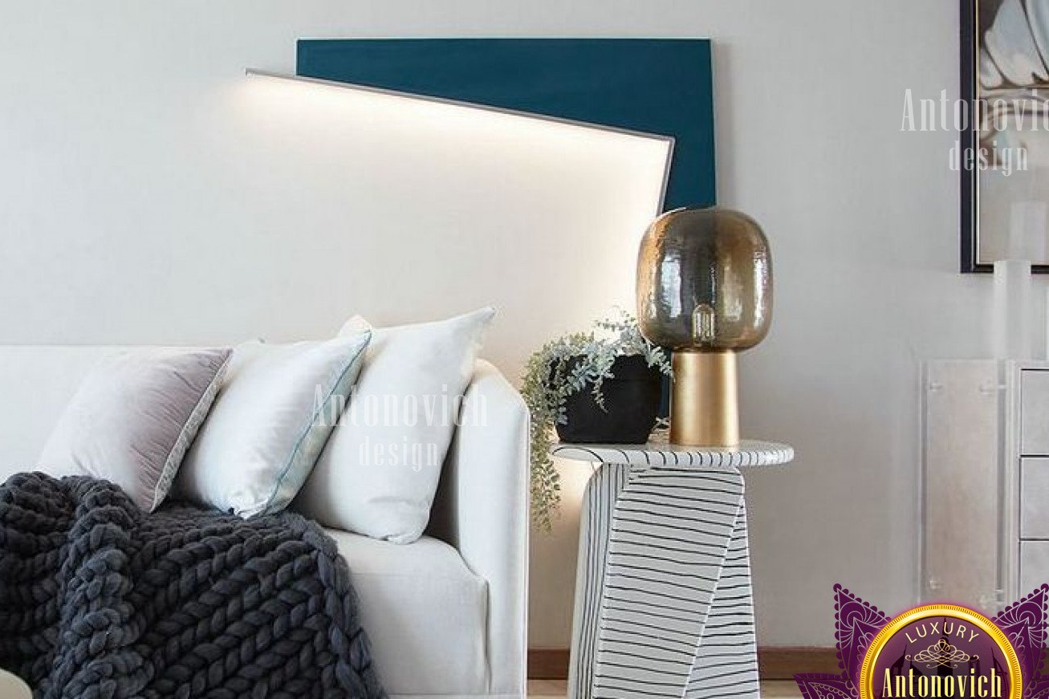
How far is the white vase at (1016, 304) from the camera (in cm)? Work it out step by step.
Edges: (1016, 259), (1016, 360)
Actual span ≈ 23.7 cm
Apparent span = 360 - 259 = 101 px
Focal length ≈ 1150 px
Distance = focal length * actual span / apparent span = 1150 * 23.7 / 101 = 269.9 cm
